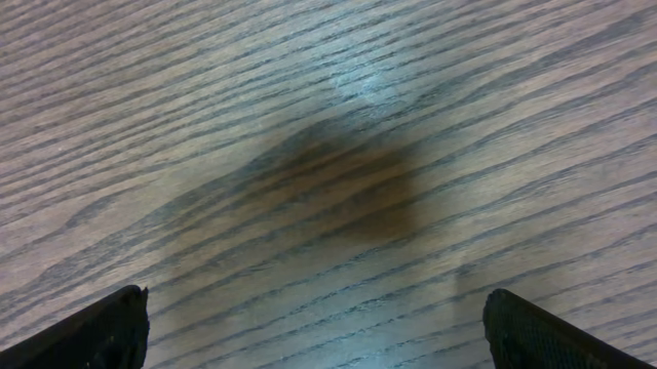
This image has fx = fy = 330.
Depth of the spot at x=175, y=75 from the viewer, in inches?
5
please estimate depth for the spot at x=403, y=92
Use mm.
112
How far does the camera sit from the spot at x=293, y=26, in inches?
4
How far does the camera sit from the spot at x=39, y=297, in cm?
13
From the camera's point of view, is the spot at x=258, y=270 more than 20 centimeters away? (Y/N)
N
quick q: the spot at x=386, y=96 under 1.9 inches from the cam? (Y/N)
N
